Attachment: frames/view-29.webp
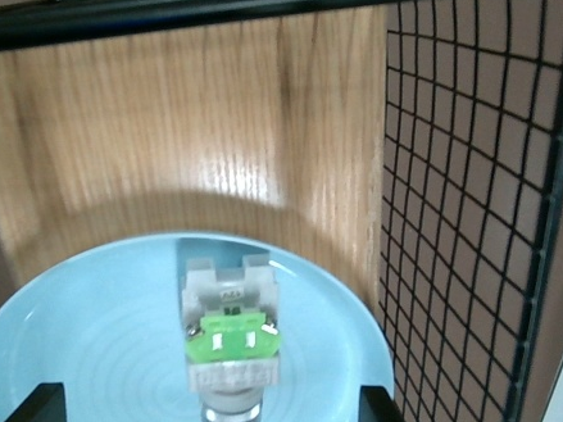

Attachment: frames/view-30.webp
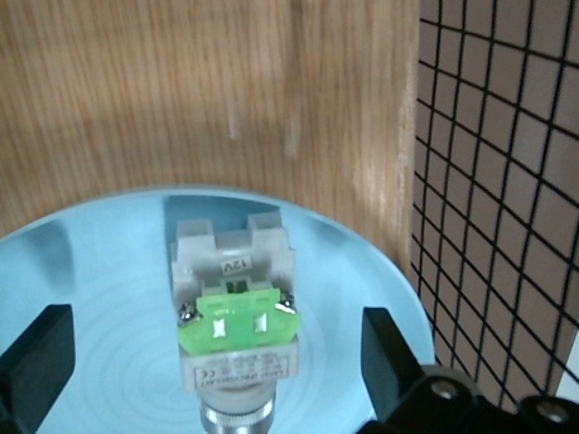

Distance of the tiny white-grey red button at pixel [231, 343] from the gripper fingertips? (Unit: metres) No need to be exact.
0.02 meters
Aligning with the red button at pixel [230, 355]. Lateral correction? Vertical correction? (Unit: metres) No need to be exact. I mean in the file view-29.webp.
0.01 meters right, 0.01 meters up
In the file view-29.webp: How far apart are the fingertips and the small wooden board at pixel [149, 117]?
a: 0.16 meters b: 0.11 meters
b
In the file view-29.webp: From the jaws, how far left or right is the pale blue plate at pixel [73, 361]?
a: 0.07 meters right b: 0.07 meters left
b
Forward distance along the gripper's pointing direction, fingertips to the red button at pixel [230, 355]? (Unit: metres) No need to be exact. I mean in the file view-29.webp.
0.03 meters
